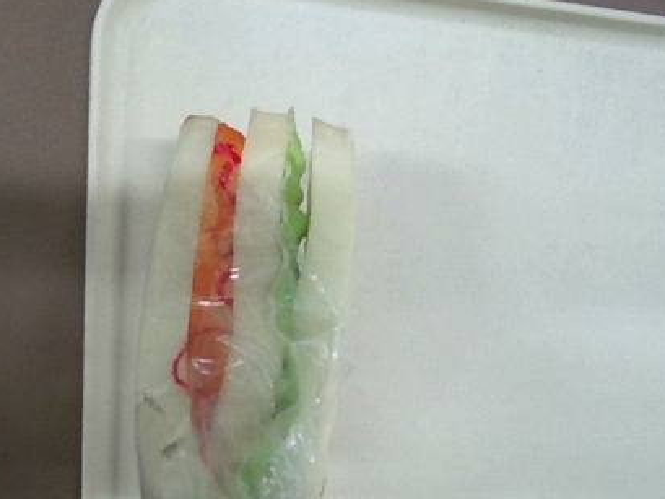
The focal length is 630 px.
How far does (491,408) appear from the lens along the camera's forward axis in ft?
0.887

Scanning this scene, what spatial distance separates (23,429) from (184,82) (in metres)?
0.157

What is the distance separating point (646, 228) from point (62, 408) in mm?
253

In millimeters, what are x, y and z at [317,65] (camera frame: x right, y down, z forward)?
(-6, -69, 241)

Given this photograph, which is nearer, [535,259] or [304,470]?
[304,470]

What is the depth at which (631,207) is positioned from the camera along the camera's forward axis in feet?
0.856

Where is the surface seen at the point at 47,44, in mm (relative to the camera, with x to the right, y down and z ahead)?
(-104, -75, 233)

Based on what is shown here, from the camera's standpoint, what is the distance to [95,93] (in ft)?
0.756

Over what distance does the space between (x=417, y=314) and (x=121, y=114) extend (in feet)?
0.456

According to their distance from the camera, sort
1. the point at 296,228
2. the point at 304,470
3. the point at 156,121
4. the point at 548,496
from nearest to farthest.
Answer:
the point at 304,470, the point at 296,228, the point at 156,121, the point at 548,496

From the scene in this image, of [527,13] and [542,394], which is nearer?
[527,13]

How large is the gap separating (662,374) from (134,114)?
246 mm

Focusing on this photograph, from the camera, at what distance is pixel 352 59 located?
0.242 metres

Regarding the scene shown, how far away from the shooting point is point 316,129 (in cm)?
19.5

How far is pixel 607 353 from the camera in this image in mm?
271

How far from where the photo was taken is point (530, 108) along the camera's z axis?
25.0 centimetres

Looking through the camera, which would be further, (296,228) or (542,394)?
(542,394)

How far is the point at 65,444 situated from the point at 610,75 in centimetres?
26.7

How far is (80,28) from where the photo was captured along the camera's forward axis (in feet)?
0.765

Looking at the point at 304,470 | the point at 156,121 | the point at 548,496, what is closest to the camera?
the point at 304,470

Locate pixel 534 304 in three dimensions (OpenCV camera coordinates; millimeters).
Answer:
(84, 23, 264)

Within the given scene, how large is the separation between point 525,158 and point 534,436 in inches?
4.77

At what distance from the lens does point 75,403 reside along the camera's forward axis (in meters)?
0.256
